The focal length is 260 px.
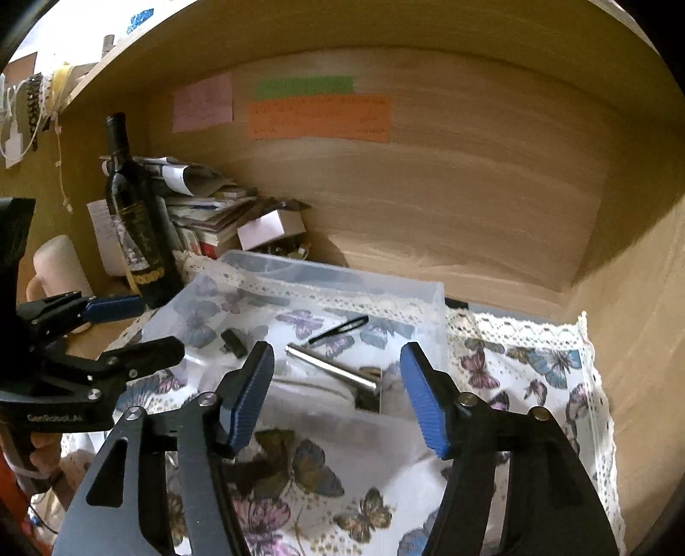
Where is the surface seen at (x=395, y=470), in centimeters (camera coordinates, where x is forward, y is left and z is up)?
(17.3, -4.8, -15.3)

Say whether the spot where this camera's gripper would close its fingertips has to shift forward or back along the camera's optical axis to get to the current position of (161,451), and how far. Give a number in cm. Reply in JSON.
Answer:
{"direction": "back", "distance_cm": 7.1}

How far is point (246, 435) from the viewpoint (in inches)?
2.87

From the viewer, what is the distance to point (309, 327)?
311 millimetres

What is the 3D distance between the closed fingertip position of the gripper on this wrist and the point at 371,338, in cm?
17.6

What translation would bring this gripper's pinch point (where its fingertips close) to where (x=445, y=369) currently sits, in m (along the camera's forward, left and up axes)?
(0.046, -0.079, -0.026)

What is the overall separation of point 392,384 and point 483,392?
10.0cm

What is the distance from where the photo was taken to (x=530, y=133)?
216 millimetres

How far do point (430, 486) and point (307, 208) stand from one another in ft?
1.233

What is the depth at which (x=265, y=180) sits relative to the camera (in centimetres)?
37.8

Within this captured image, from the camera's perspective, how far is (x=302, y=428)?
20.2 cm

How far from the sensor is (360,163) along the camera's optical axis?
1.055 feet

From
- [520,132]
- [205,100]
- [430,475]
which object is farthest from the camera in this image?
[205,100]

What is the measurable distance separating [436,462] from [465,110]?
1.212ft

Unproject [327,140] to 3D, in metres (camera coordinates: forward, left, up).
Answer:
(0.317, 0.011, 0.191)

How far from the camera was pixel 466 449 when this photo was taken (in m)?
0.054

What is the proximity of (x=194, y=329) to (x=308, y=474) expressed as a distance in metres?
0.219

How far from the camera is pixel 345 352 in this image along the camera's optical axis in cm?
28.1

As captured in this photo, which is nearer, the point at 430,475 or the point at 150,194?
the point at 430,475

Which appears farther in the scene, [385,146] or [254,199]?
[254,199]

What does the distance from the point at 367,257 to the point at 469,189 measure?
0.179m

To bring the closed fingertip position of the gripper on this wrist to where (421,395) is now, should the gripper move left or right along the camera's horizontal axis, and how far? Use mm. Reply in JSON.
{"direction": "right", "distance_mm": 31}

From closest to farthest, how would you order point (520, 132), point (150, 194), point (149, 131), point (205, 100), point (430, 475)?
point (430, 475) → point (520, 132) → point (150, 194) → point (205, 100) → point (149, 131)

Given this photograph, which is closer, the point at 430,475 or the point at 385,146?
the point at 430,475

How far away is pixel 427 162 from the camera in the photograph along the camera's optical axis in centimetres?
29.2

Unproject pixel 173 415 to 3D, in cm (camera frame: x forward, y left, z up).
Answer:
(6.7, 5.4, -4.4)

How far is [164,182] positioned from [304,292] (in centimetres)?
25.3
